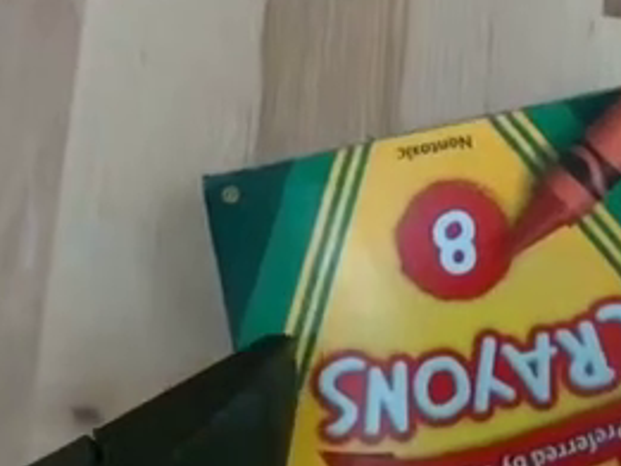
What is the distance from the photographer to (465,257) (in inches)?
4.30

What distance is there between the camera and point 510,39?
0.13 meters

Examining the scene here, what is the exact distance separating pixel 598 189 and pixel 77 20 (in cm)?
9.1

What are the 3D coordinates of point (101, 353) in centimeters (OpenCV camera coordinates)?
(-3.3, 1.9, 13.4)

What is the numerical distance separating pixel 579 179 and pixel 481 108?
2.4 centimetres

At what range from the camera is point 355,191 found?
114 millimetres

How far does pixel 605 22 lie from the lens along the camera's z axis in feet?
0.41

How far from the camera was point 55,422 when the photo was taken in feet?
0.44

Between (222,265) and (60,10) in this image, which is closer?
(222,265)

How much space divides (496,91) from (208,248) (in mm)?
54

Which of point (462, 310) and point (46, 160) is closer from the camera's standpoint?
point (462, 310)

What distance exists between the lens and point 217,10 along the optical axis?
0.14 m

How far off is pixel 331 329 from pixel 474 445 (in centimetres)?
2.6

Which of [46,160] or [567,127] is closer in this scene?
[567,127]

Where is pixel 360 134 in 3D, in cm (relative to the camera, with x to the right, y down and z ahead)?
(0.9, -1.6, 13.0)

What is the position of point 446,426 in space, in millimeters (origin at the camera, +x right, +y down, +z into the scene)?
(19, 27, 107)

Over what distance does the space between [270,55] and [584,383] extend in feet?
0.24

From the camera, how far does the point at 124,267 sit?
5.30 inches

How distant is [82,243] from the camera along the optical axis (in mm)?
136

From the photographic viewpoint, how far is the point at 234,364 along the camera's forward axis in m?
0.10

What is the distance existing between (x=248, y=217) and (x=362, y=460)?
0.04m
